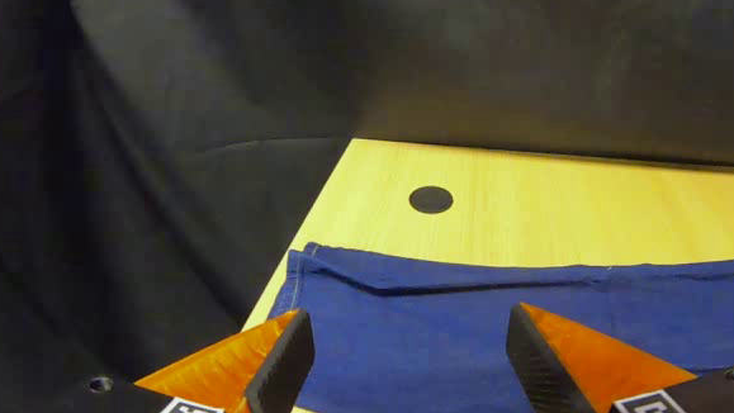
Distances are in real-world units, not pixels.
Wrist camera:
The segment joining point (610, 354) and point (564, 362) has a length of 0.015 metres.
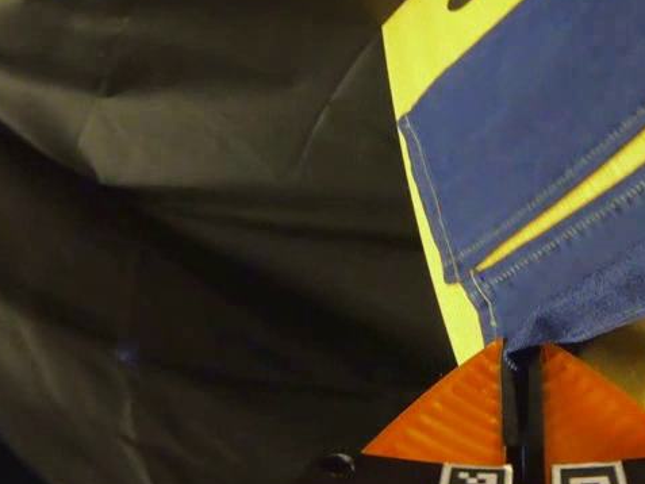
The segment joining point (602, 456) and point (530, 349) has a length of 0.060 metres.
